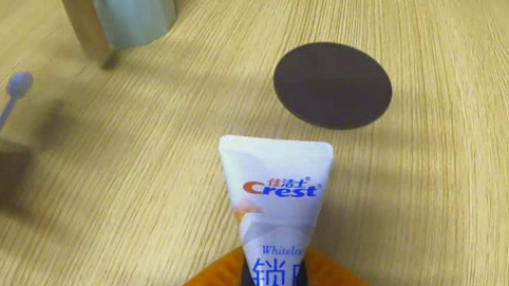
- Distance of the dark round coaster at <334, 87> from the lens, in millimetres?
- about 242 mm
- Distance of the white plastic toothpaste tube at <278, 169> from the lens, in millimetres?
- about 131 mm
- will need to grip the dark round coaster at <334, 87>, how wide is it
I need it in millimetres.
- about 88 mm
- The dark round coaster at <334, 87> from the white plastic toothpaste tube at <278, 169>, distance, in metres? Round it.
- about 0.13 m
